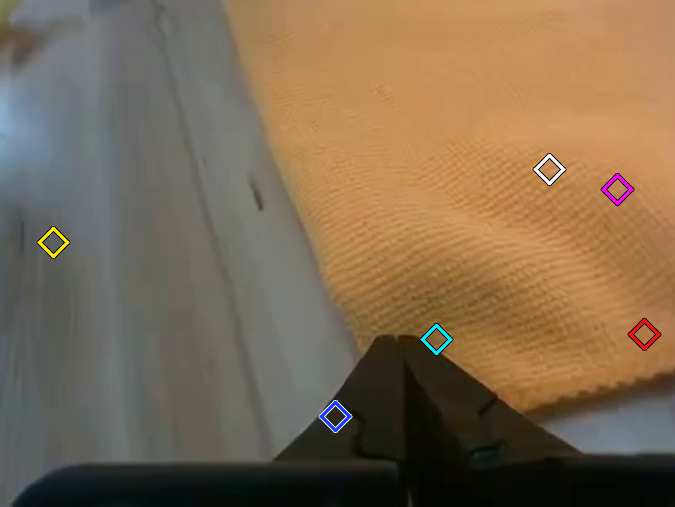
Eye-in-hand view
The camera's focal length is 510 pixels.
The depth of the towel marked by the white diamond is 115 mm.
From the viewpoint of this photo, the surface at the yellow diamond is 169 mm away.
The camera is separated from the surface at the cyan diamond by 107 mm.
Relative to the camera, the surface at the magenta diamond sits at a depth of 107 mm.
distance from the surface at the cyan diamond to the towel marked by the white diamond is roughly 47 mm
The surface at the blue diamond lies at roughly 68 mm from the camera.
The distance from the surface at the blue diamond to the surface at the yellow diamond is 139 mm.
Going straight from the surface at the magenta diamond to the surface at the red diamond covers 31 mm.
